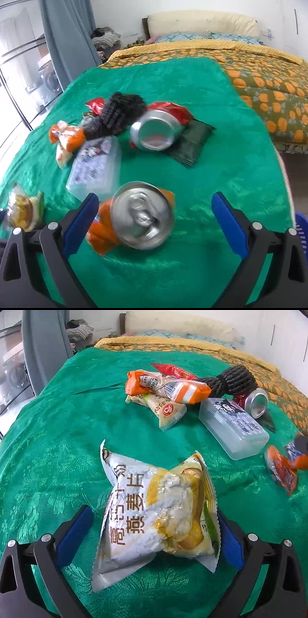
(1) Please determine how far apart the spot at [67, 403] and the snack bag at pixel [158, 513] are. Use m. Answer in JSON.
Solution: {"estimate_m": 0.256}
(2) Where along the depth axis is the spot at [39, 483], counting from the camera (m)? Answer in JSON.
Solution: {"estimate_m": 0.119}
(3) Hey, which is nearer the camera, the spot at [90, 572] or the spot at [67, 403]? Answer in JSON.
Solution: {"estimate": "spot at [90, 572]"}
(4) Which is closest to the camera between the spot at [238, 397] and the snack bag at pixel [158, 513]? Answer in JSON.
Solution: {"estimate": "snack bag at pixel [158, 513]"}
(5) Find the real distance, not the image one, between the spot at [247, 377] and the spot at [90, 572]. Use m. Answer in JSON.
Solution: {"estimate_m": 0.284}
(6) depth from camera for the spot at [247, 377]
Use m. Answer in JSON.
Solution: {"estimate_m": 0.151}
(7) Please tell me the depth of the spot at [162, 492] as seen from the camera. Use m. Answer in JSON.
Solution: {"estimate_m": 0.073}
